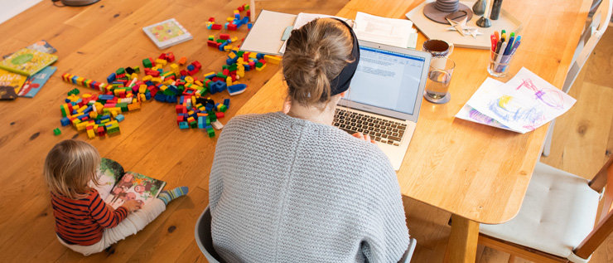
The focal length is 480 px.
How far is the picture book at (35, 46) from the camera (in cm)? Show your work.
Opposite edges: (3, 56), (57, 51)
Real size ~ 36.6 cm
Size in the image = sqrt((57 - 3)**2 + (56 - 51)**2) = 54 px
Depth = focal length * real size / size in the image = 480 * 36.6 / 54 = 325.3 cm
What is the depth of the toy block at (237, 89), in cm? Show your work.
Opposite edges: (227, 91), (247, 86)
Real size ~ 12.1 cm
Size in the image = sqrt((247 - 227)**2 + (91 - 86)**2) = 21 px
Depth = focal length * real size / size in the image = 480 * 12.1 / 21 = 276.6 cm
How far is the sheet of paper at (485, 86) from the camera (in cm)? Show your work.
Opposite edges: (455, 115), (514, 131)
Real size ~ 19.9 cm
Size in the image = sqrt((514 - 455)**2 + (131 - 115)**2) = 61 px
Depth = focal length * real size / size in the image = 480 * 19.9 / 61 = 156.6 cm
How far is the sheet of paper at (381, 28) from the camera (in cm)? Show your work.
Opposite edges: (354, 25), (417, 36)
Real size ~ 25.9 cm
Size in the image = sqrt((417 - 354)**2 + (36 - 25)**2) = 64 px
Depth = focal length * real size / size in the image = 480 * 25.9 / 64 = 194.2 cm
